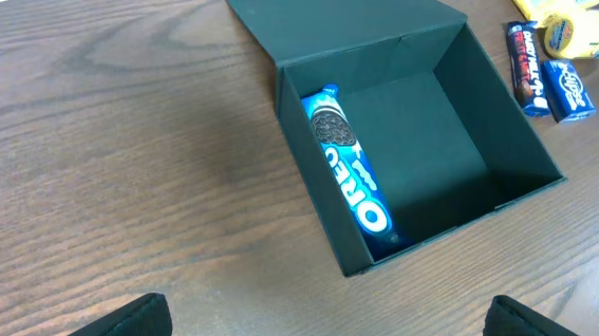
Was the camera aimed too far left to have the box at pixel (454, 149) centred?
=> yes
Hooking the box at pixel (454, 149) and towing it rightward across the picture would take it which way, toward the centre or away from the centre?
=> away from the centre
Which half of the photo would you search to find the blue Oreo biscuit packet at pixel (572, 105), left or right?
=> right
